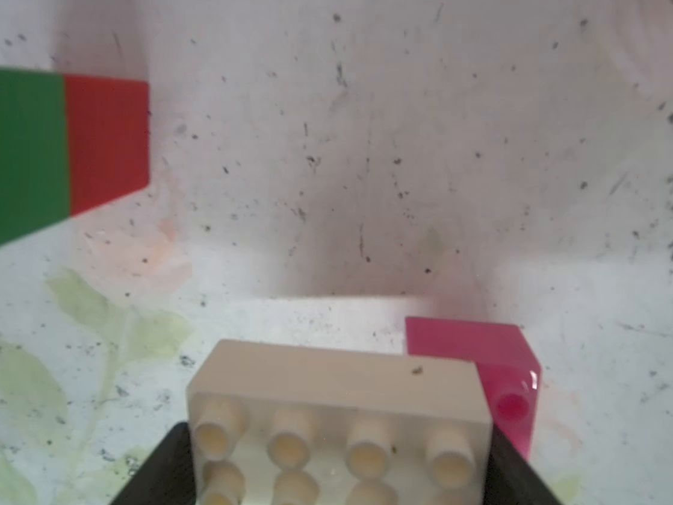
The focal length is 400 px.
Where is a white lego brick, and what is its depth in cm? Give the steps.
Position in the image: (344, 442)
Endpoints: (190, 423), (486, 463)
Size in pixels = sqrt((486 - 190)**2 + (463 - 423)**2) = 299 px
Real size ~ 6.1 cm
Distance from the camera = focal length * real size / size in pixels = 400 * 6.1 / 299 = 8.2 cm
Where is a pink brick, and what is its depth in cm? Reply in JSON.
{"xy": [512, 384], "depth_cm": 10.7}
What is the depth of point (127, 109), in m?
0.12
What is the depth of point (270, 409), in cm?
8.3
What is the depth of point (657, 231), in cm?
13.0
